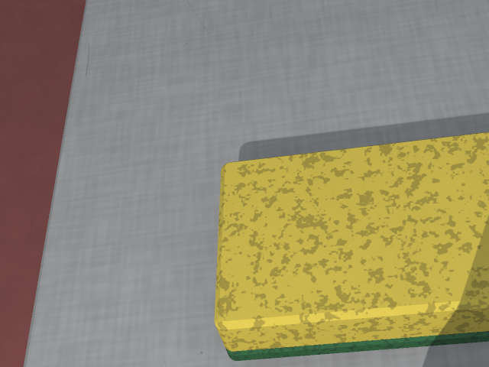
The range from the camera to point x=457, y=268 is 25.7 centimeters.
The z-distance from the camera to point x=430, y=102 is 33.9 centimeters.
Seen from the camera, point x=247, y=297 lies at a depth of 26.6 centimeters.
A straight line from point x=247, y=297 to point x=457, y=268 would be 6.8 centimeters long.
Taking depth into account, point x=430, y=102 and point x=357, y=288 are 11.2 centimeters apart.
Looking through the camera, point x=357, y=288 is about 26.0 centimeters away.
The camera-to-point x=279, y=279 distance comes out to 26.8 centimeters.
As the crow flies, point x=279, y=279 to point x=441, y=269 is 5.3 centimeters.
